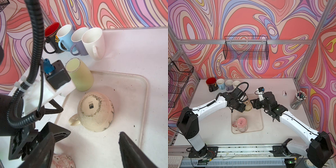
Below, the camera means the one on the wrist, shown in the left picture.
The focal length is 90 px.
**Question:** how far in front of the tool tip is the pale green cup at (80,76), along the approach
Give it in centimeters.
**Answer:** 22 cm in the pointing direction.

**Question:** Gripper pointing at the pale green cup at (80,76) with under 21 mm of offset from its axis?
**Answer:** no

